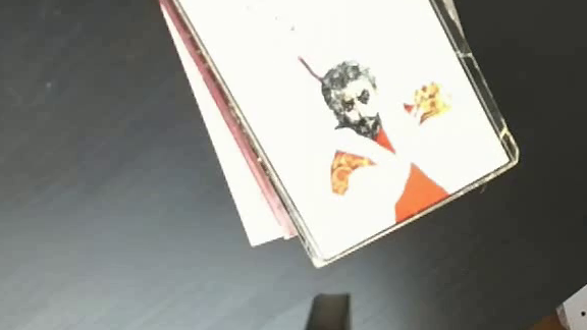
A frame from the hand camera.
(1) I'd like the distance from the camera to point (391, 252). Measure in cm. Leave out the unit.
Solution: 38.7
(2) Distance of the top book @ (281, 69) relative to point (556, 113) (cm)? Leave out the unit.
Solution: 14.4
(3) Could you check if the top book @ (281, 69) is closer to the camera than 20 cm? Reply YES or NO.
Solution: NO
